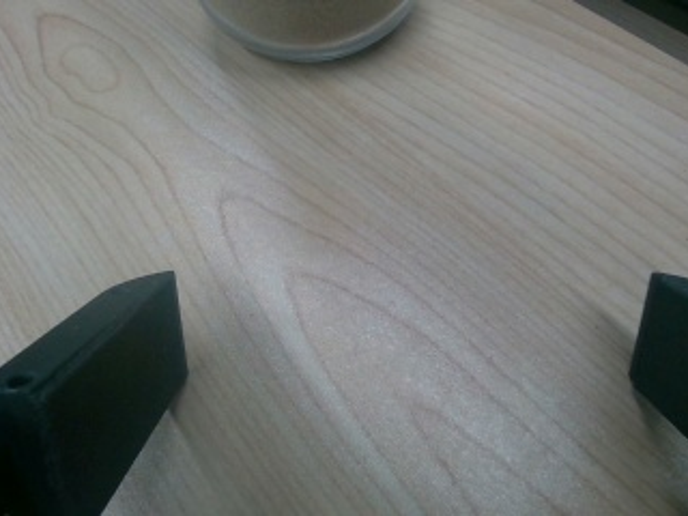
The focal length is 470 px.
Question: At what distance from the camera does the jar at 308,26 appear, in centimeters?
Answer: 10.2 centimeters

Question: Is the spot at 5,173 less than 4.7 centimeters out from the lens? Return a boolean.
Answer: False

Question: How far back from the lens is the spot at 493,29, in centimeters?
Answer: 11.5 centimeters

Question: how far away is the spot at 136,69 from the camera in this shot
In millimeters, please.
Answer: 115 millimeters

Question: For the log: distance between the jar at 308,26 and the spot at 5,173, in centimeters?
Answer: 7.2 centimeters

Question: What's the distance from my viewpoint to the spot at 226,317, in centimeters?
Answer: 8.5 centimeters

